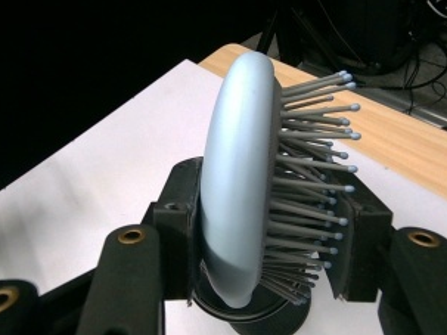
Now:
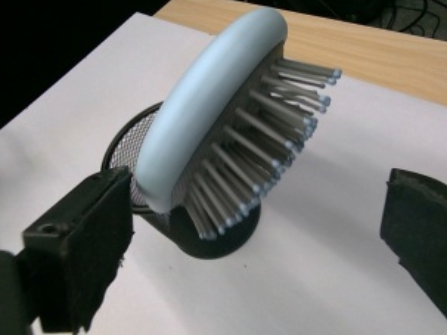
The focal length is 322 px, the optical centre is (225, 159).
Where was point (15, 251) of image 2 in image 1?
hidden
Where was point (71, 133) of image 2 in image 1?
[120, 178]
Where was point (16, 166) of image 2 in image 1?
[63, 202]
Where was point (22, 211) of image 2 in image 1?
[70, 253]
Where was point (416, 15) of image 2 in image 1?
[439, 71]
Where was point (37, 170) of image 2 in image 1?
[85, 211]
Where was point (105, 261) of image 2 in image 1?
on the gripper
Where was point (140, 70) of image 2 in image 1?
[190, 122]
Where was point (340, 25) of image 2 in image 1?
[387, 111]
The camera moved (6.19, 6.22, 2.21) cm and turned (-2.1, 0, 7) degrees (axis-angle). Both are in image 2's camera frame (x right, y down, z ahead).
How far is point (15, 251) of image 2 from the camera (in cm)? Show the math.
Match in image 1: hidden, so can't triangulate
Depth ≈ 34.0 cm
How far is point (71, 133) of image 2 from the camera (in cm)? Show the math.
Match in image 1: (120, 178)
Lens distortion: small
With the camera's turn undone = (120, 178) rotated by (2.1, 0, -7) degrees = (123, 179)
Parallax in x = 123 − 71 = 52 px
Pixels from centre = 123 − 225 = -102 px
Depth = (focal length × move right − pixels from centre × move ahead) ÷ parallax = (322 × 6.19 − (-102) × 2.21) ÷ 52 = (1993.18 − (-225.42)) ÷ 52 = 2218.6 ÷ 52 = 42.7 cm
